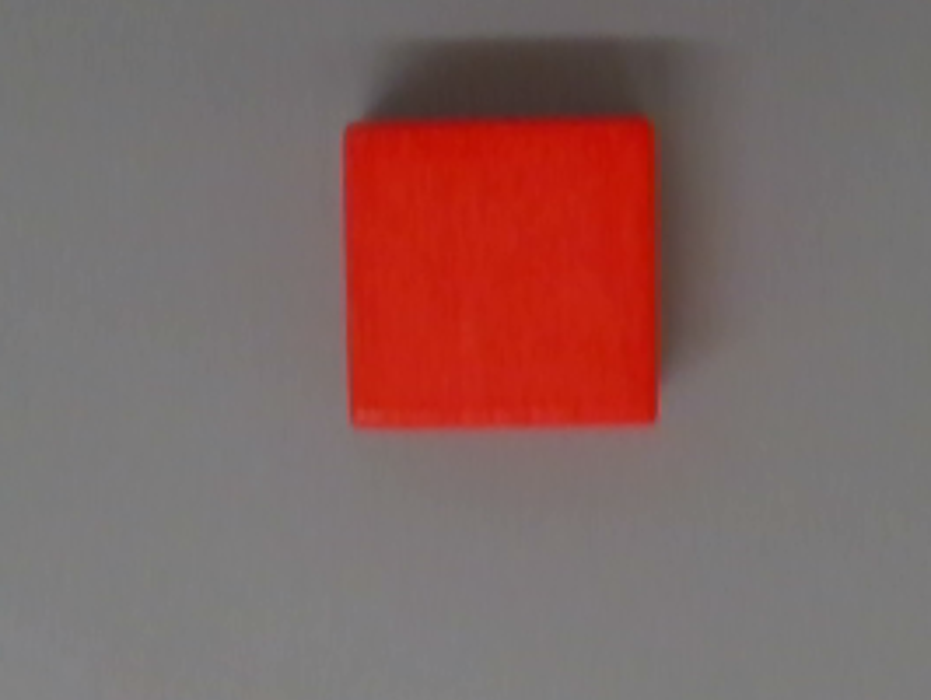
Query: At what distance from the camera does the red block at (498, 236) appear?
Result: Depth: 307 millimetres.
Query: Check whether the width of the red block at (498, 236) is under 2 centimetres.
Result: no
